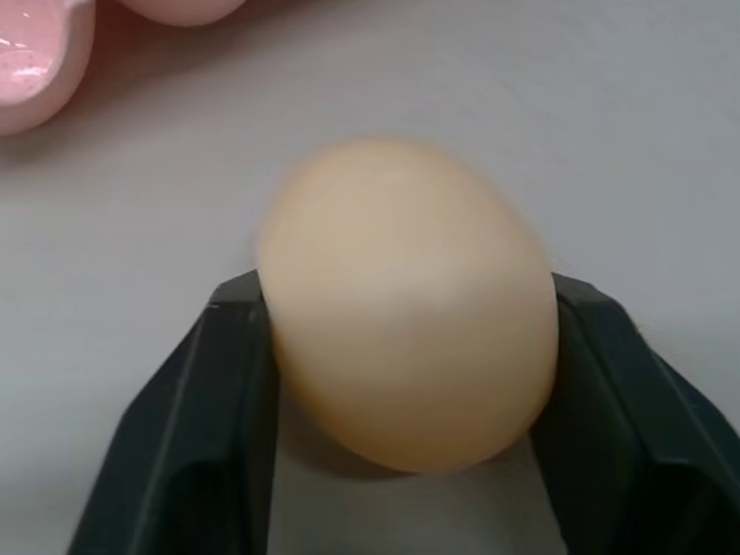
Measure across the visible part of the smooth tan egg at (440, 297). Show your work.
True size ~ 3.6 cm
Opposite edges: (272, 333), (551, 274)
Apparent size = sqrt((551 - 272)**2 + (333 - 274)**2) = 285 px
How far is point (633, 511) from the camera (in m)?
0.065
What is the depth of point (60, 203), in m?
0.116
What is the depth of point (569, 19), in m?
0.153
